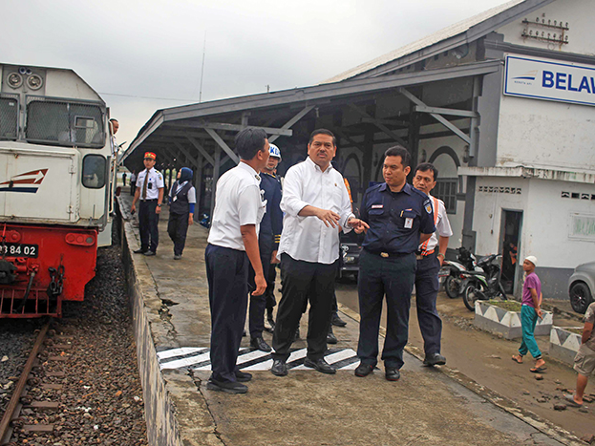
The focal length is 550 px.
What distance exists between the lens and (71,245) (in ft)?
22.8

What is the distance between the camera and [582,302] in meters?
11.1

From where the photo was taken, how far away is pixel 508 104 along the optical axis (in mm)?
13375

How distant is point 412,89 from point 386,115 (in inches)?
65.7

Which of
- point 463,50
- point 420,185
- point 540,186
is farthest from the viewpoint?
point 463,50

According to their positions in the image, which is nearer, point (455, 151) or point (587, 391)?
point (587, 391)

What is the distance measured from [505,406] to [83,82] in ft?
21.4

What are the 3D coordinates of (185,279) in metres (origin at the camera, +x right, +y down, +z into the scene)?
(-1.66, 0.84, 8.19)

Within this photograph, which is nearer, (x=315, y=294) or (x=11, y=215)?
(x=315, y=294)

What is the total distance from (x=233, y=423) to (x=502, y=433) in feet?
5.62

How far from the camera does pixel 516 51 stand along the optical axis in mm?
13491

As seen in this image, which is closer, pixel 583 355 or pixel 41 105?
pixel 583 355

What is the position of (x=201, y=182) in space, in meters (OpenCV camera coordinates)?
(-3.37, -1.40, 19.21)

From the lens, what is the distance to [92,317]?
26.3ft

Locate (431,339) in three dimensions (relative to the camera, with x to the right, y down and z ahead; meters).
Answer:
(1.16, 1.01, 4.76)

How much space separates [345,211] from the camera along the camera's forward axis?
4.32m

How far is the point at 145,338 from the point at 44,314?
205 cm

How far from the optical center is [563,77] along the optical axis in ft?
44.9

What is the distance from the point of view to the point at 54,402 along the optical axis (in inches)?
194

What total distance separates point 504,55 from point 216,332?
12118 millimetres

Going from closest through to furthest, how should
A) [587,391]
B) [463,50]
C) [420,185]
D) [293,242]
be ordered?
1. [293,242]
2. [420,185]
3. [587,391]
4. [463,50]

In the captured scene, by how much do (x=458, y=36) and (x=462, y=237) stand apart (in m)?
4.90

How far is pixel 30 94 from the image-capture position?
7280mm
